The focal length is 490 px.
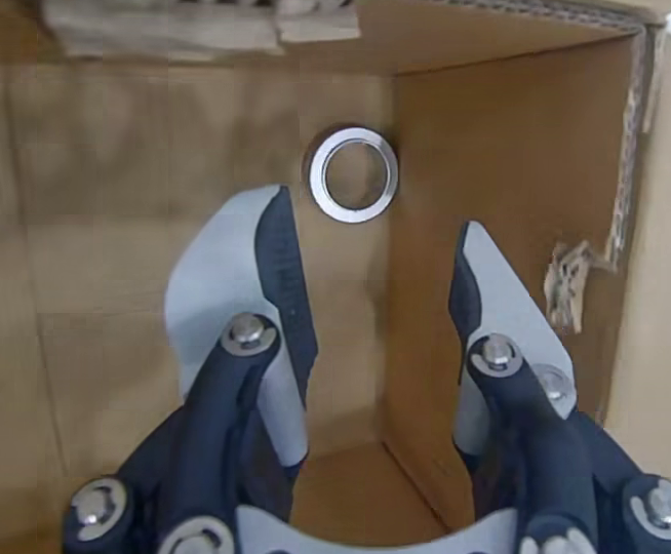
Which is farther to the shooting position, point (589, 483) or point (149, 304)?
point (149, 304)

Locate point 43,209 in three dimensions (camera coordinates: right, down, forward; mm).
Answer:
(-127, -29, 218)

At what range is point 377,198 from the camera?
26.0cm

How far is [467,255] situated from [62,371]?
208 millimetres

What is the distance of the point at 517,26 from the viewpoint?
0.113m

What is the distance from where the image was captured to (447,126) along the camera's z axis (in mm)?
209

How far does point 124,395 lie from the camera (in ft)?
0.839

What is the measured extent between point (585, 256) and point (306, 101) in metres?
0.155

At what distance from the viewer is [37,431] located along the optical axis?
0.807 ft

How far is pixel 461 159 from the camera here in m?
0.203

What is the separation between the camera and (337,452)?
311 mm

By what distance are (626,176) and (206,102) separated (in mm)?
180

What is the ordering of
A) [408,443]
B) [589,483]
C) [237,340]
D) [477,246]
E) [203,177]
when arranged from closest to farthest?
[589,483] < [237,340] < [477,246] < [203,177] < [408,443]

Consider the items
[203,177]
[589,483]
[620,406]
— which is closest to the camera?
[589,483]

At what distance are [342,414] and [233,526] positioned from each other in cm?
24.4

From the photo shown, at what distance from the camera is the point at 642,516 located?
0.066m

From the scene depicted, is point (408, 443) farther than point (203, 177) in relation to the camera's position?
Yes

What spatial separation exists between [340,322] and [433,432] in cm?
7.7

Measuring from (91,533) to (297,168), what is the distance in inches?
7.94

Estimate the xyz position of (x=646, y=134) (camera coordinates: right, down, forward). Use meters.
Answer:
(0.084, -0.038, 0.123)

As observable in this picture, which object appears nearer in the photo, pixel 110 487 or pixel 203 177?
pixel 110 487

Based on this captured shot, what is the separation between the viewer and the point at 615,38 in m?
0.123

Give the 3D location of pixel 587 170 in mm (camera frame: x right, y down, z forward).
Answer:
(77, -32, 141)
